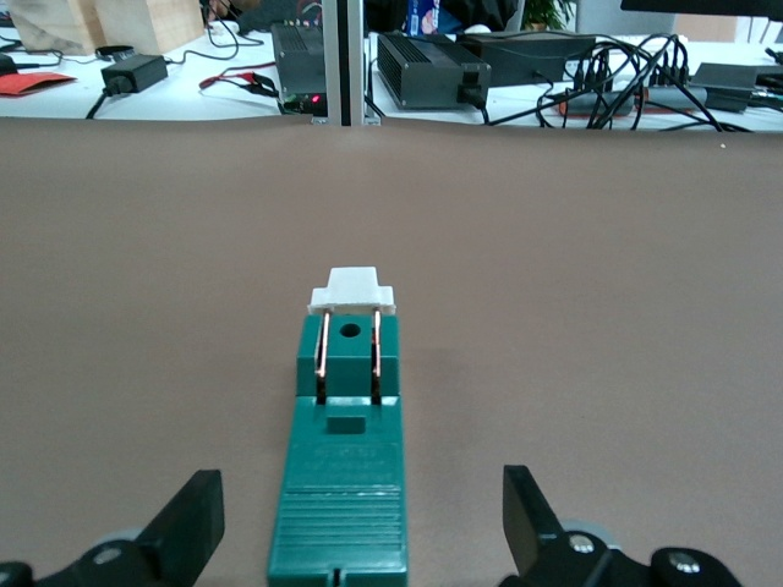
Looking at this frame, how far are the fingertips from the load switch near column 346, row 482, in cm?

0.7

